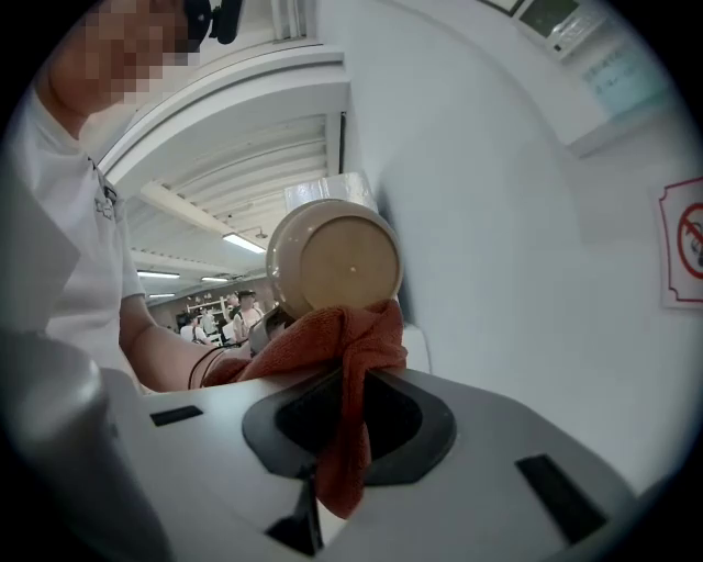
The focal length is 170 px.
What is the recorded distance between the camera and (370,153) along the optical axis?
718 mm

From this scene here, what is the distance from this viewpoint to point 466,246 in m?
0.322

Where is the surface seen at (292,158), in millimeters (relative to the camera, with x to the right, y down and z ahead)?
(-625, -1290, 1506)

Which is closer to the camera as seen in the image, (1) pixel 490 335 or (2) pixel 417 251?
(1) pixel 490 335

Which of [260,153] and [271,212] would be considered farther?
[271,212]

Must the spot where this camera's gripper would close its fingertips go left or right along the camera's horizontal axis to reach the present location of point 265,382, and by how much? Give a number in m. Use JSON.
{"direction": "left", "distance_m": 0.036}

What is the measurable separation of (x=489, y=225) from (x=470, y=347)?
0.287 m

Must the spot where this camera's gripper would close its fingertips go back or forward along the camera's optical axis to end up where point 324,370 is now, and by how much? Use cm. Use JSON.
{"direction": "back", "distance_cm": 1.9}

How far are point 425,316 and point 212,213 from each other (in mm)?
2902

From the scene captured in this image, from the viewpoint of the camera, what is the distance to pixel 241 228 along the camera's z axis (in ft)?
8.757

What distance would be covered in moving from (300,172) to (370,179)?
4.661 ft

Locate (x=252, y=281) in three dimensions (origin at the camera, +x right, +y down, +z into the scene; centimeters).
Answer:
(-306.8, 9.1, 472.3)

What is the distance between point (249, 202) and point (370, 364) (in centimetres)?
268.6

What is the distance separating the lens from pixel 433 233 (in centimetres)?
42.9

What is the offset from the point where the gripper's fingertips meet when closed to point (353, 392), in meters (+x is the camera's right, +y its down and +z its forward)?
(0.008, 0.020, -0.012)

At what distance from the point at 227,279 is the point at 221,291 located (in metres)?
0.627

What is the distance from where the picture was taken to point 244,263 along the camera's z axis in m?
4.375

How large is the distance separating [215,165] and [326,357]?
82.81 inches

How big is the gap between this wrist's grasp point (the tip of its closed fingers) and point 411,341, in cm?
53.3

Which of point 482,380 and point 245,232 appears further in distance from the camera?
point 245,232

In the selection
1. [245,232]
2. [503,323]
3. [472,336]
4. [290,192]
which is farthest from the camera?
[245,232]

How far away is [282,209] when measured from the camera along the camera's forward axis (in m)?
2.498

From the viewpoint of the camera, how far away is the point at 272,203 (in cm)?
226.0

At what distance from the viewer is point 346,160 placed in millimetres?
1280

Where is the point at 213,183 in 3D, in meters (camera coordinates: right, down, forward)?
(-1.571, -1.087, 1.427)

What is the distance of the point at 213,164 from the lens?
1.171m

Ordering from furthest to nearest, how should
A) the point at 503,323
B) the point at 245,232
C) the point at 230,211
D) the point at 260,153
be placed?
the point at 245,232 > the point at 230,211 > the point at 260,153 > the point at 503,323
